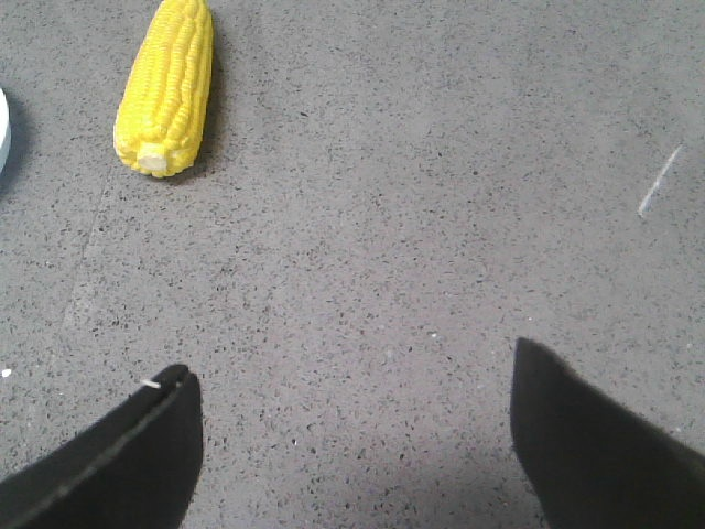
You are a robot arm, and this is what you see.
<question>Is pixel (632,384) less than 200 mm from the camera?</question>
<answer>Nope.</answer>
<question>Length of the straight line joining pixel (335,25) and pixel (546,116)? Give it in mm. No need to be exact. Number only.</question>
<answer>181</answer>
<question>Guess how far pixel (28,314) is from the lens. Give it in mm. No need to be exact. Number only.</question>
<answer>295</answer>
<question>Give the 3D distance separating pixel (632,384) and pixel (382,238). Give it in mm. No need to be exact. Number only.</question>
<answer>150</answer>
